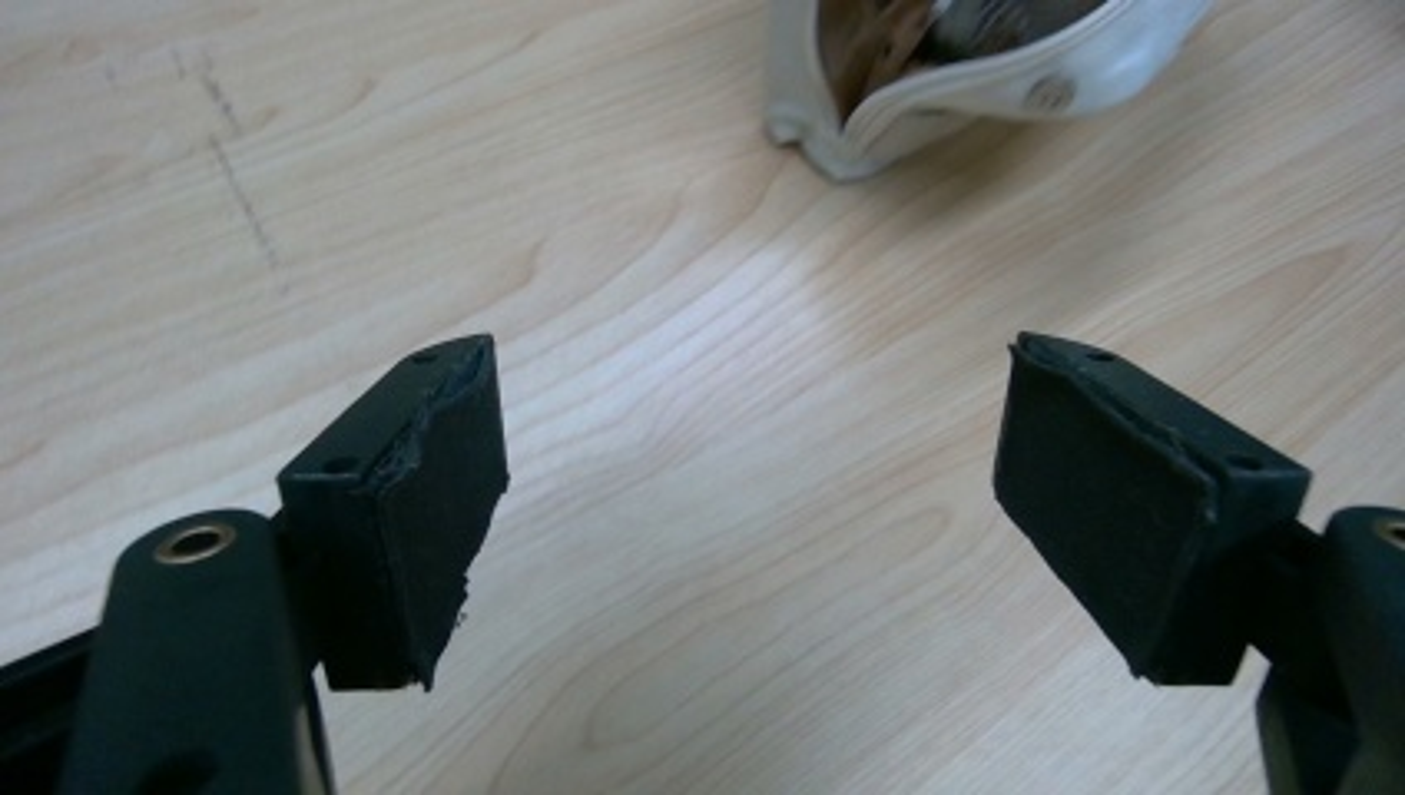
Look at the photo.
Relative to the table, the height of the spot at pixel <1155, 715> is 0.0 centimeters.
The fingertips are 6.8 centimeters off the table.
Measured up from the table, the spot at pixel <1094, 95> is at 6.1 centimeters.
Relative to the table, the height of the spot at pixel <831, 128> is 1.9 centimeters.
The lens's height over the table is 16.6 centimeters.
